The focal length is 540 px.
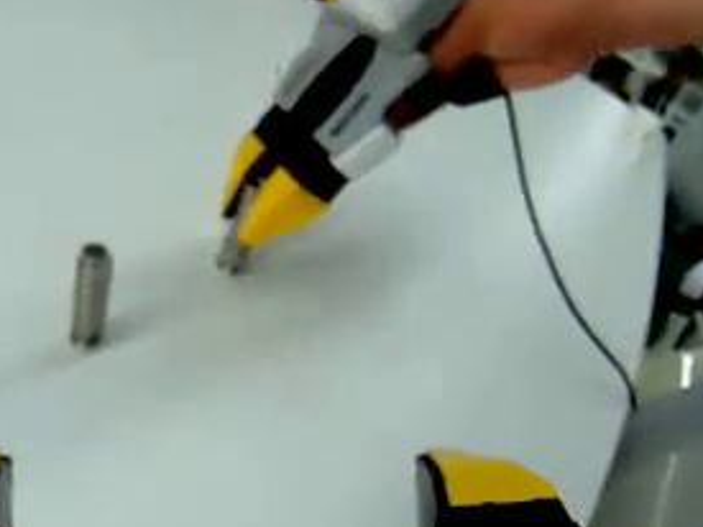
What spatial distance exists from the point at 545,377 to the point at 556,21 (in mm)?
224

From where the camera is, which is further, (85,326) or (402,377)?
(402,377)

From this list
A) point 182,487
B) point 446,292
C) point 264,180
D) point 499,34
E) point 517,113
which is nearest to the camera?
point 182,487

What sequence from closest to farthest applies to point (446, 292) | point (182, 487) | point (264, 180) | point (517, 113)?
point (182, 487)
point (264, 180)
point (446, 292)
point (517, 113)

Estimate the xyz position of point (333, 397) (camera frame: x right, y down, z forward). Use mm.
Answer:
(-7, 68, 273)

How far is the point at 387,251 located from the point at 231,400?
178mm

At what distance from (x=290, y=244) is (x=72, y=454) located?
19.8cm

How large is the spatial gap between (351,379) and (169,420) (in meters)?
0.10

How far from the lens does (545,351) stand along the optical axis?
37.3 centimetres

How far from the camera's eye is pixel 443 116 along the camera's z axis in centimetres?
66.7

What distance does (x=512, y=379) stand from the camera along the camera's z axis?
1.105ft

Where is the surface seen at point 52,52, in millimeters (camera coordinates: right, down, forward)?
(-280, -203, 433)

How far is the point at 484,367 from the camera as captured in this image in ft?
1.10

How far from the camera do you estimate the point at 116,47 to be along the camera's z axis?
1.599 ft

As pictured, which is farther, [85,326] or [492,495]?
[85,326]

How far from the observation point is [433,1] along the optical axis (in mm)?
220

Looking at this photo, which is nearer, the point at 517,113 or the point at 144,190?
the point at 144,190

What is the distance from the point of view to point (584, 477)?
0.30 meters

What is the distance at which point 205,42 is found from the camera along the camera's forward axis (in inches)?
22.80

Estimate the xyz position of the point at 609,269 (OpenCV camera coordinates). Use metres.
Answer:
(0.271, 0.013, 0.519)

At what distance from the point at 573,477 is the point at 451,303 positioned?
146mm

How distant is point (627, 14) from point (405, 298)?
0.725 ft

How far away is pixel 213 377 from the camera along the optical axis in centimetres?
25.2
